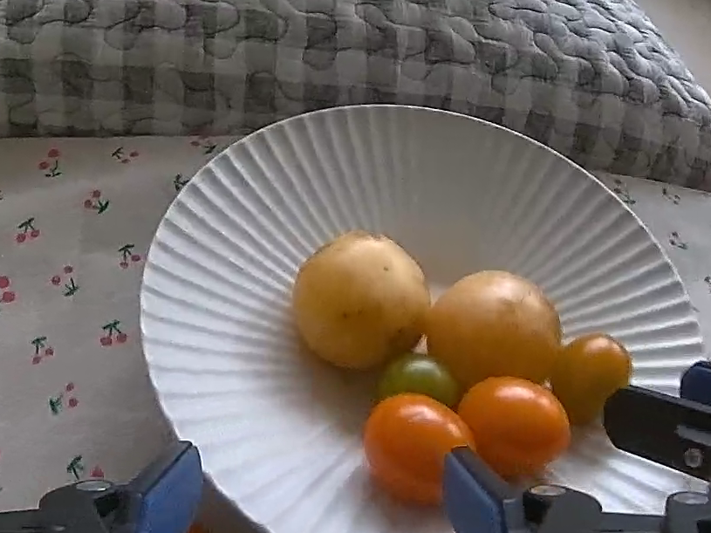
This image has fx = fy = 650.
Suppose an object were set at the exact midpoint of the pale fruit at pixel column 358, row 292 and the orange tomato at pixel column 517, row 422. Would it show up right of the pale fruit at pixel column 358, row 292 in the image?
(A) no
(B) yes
B
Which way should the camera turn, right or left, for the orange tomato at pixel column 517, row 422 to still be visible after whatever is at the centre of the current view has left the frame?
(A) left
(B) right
B
